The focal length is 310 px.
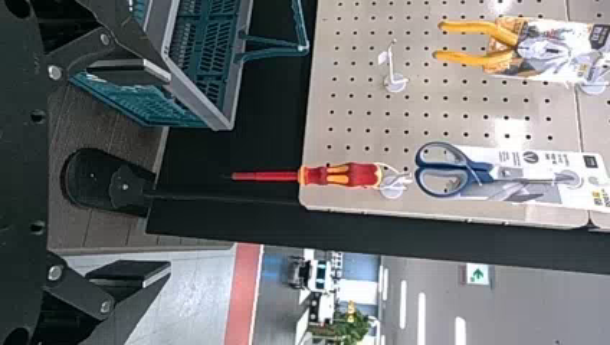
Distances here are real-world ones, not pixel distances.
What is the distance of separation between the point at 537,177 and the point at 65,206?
0.59 meters

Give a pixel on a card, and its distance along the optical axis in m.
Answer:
(537, 155), 0.371 m

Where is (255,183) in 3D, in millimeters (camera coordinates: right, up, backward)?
(-91, -20, -520)

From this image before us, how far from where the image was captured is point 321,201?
0.47 metres

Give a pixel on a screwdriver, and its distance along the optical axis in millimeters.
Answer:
(338, 174), 376 millimeters

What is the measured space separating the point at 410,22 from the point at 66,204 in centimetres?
58.0

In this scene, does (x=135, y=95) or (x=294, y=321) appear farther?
(x=294, y=321)

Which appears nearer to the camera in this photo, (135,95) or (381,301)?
(135,95)

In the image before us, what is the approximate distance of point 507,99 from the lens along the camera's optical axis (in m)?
0.47

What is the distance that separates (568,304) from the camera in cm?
349.4

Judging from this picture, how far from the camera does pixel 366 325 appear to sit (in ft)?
14.21

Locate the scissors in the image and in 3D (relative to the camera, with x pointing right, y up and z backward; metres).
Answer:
(472,171), at (0.189, -0.001, -0.361)

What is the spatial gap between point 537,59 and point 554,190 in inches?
6.71

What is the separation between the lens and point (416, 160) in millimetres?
383

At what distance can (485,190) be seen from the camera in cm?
35.9

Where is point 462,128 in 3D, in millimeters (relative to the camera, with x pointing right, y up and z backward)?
(229, 64, -466)

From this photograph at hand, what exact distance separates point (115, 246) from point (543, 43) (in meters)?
0.67

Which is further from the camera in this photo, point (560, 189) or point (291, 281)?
point (291, 281)

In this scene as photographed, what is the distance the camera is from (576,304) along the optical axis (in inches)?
137.06

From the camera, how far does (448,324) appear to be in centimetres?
373.4
